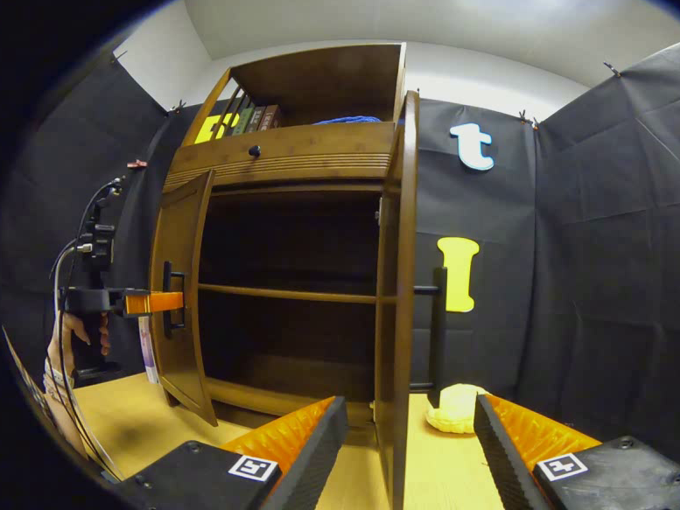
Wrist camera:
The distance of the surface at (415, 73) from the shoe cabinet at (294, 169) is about 1224 millimetres.
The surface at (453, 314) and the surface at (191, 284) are 935 millimetres apart.
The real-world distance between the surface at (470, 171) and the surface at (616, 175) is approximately 604 millimetres.
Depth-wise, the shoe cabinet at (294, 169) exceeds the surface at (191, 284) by 200 millimetres.
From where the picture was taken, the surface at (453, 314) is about 982 millimetres away.
